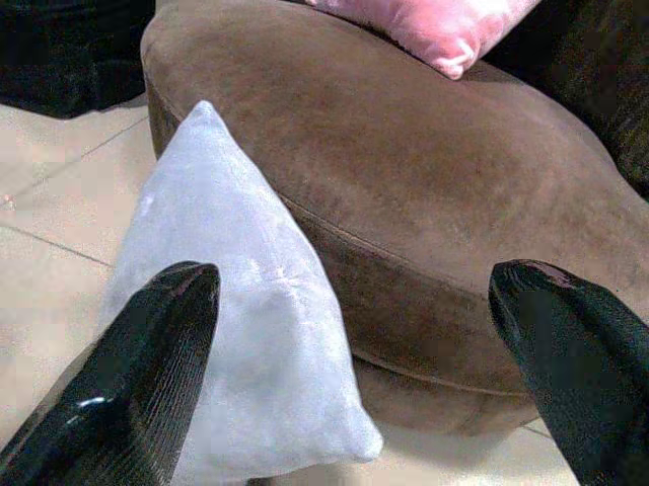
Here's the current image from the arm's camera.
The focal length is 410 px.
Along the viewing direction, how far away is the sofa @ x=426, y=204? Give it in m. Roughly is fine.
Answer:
0.33m.
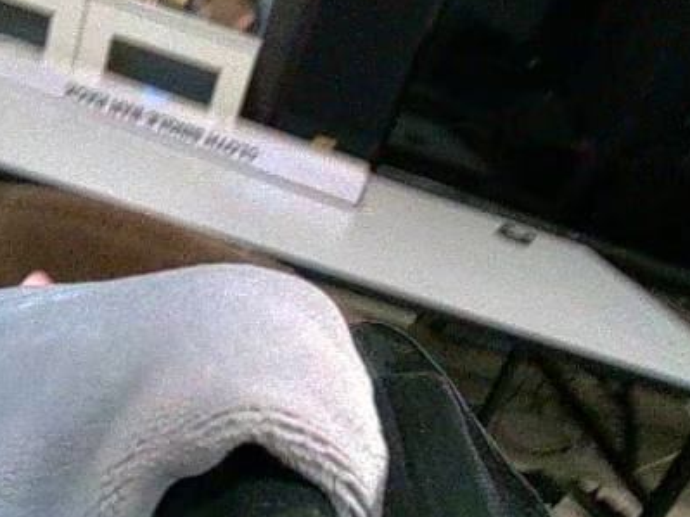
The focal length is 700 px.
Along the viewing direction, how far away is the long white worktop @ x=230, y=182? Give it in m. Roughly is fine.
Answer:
1.04m.
